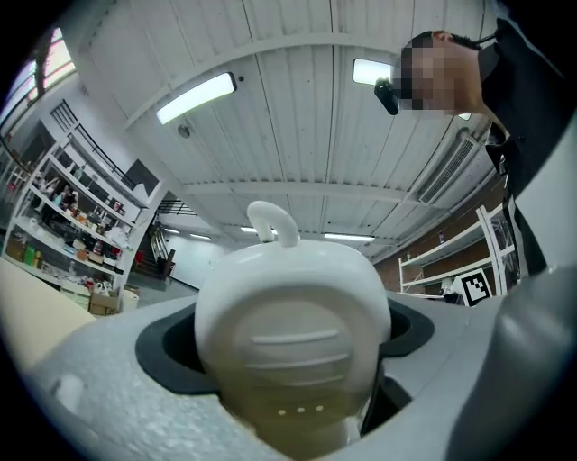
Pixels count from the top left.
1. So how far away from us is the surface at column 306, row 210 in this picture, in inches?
114.5 in.
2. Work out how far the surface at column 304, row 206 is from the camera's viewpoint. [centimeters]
279.2 cm.
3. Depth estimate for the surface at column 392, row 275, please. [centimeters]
324.3 cm.
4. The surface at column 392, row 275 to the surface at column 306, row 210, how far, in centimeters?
319.1 cm.
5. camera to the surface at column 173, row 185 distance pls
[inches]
93.9 in.
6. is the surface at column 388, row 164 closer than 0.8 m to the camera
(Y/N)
N.
